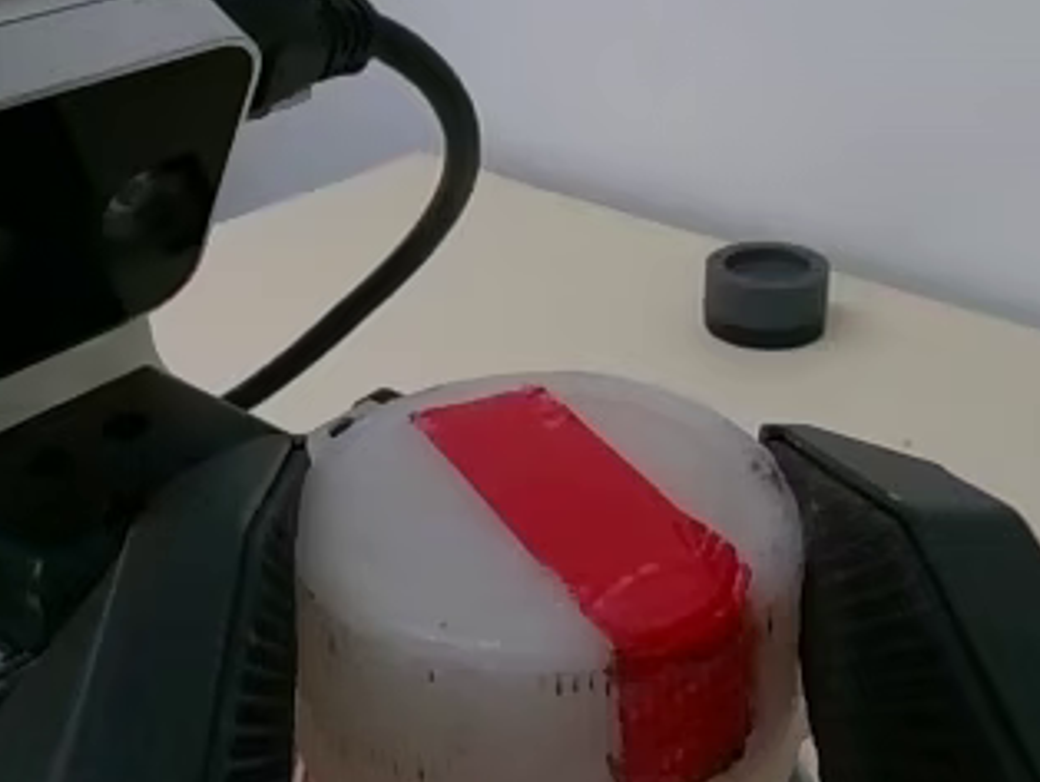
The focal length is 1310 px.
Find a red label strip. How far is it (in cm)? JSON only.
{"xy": [654, 574], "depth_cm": 8.4}
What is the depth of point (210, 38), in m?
0.130
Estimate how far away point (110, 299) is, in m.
0.150
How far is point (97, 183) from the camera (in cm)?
13.3
